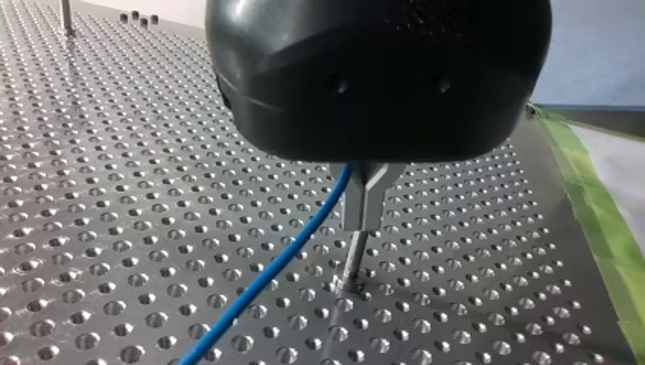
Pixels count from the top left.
| the spot at x=361, y=253 z distance from camera | 24.0 cm |
| the post stem at x=353, y=263 z distance from camera | 24.3 cm |
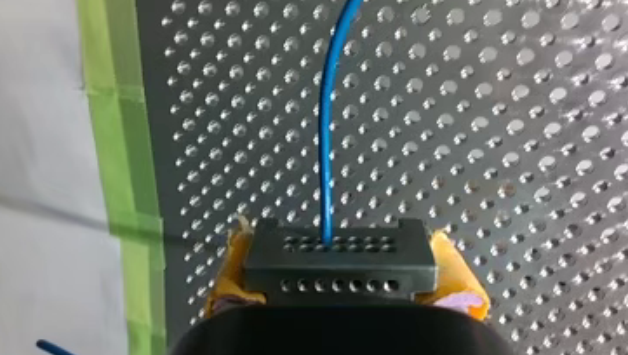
| the dark grey connector at x=341, y=261 z distance from camera | 11.1 cm |
| the spot at x=397, y=234 z distance from camera | 12.2 cm |
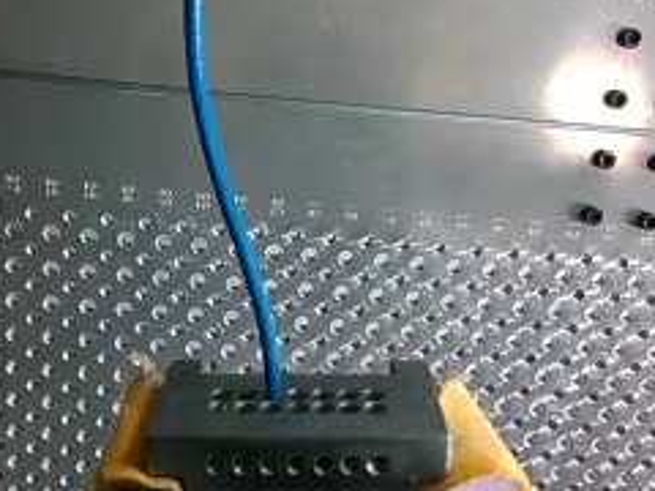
| the spot at x=405, y=42 z distance from camera | 42.3 cm |
| the spot at x=178, y=241 z distance from camera | 44.2 cm |
